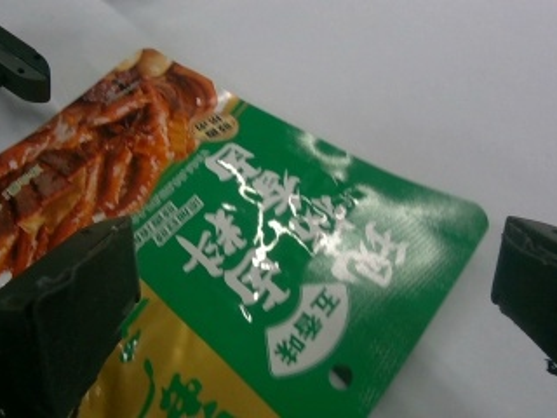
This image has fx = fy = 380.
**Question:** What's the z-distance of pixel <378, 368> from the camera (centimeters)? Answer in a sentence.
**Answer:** From the lens, pixel <378, 368> is about 12.6 centimeters away.

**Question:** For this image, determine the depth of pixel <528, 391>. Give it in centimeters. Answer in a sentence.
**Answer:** Pixel <528, 391> sits 12.9 centimeters from the camera.

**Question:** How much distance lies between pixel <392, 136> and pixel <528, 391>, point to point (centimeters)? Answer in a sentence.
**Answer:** The actual distance between pixel <392, 136> and pixel <528, 391> is close to 12.2 centimeters.

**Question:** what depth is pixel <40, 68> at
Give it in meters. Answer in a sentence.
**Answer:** The camera is separated from pixel <40, 68> by 0.199 meters.

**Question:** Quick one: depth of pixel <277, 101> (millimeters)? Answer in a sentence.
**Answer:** In camera coordinates, pixel <277, 101> has a depth of 217 millimeters.

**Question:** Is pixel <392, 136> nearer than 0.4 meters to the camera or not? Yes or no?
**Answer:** Yes

